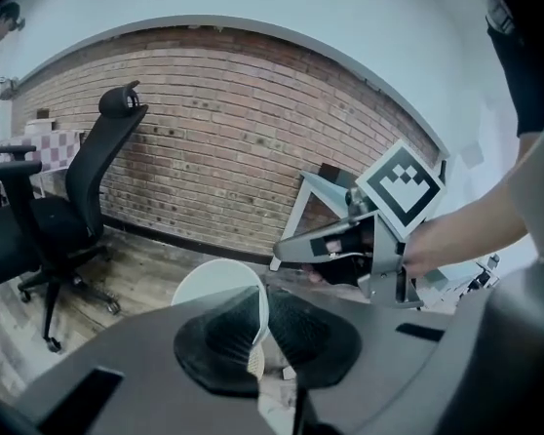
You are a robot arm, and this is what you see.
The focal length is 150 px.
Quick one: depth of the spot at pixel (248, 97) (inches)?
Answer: 24.3
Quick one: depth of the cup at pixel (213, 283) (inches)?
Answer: 4.4
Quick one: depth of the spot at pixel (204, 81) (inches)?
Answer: 21.3
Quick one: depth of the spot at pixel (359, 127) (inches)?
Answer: 29.3
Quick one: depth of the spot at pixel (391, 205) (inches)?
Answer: 4.0
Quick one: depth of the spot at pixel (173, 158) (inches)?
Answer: 27.5
